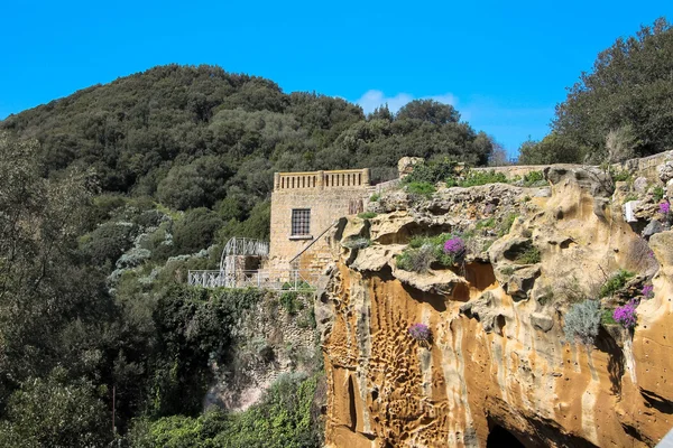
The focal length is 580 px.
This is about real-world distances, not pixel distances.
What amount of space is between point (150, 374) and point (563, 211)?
16465 millimetres

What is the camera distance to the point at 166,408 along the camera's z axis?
2117cm

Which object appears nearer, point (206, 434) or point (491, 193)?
point (491, 193)

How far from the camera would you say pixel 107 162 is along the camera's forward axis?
2098 inches

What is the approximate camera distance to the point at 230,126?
182ft

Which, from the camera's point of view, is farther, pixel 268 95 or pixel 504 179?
pixel 268 95

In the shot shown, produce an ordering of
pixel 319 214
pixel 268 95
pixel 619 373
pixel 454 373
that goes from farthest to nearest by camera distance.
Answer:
pixel 268 95, pixel 319 214, pixel 454 373, pixel 619 373

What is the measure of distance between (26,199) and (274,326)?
982cm

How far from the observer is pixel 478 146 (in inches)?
1783

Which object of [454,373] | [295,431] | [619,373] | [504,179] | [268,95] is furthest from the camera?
[268,95]

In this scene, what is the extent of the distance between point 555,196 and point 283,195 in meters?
15.4

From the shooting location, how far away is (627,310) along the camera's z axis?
27.2ft

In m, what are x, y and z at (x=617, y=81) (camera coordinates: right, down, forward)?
(9.76, -4.97, 20.28)

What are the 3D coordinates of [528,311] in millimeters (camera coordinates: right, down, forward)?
(3292, 1507, 9992)

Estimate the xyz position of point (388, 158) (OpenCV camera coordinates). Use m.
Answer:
(3.78, -4.75, 42.28)

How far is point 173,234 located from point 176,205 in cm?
794

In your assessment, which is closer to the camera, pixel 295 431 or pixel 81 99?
pixel 295 431

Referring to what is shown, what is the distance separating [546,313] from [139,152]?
50.4 meters

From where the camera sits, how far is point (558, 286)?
962 centimetres

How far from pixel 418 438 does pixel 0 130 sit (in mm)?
14184

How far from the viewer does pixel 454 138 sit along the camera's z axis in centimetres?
4550

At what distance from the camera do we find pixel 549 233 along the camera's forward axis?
1020cm

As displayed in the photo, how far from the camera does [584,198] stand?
10078 millimetres
